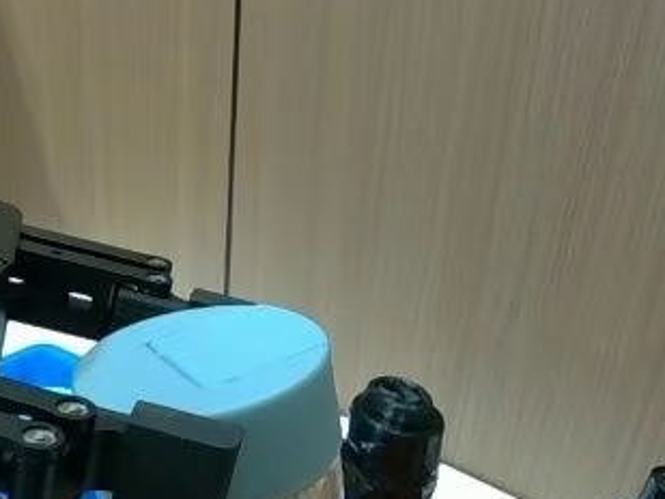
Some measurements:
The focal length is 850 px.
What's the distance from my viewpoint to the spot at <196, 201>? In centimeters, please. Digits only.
66.6
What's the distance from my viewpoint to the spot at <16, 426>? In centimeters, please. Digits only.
11.7
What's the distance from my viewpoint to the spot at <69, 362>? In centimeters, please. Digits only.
53.2
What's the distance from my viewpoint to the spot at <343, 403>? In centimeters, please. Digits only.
63.1
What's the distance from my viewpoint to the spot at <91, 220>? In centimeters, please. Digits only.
75.3
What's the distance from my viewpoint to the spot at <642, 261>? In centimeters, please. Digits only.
48.0
